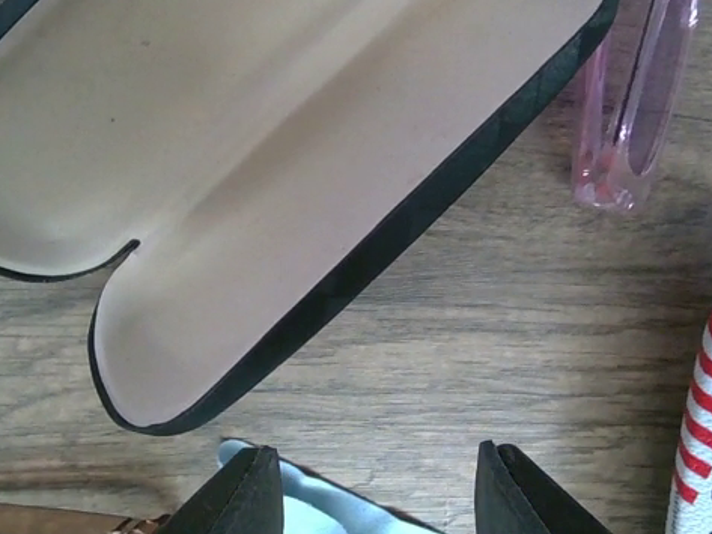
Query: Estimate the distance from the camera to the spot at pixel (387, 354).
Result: 7.1in
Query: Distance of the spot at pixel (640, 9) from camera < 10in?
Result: Yes
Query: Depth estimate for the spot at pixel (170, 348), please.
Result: 5.7in
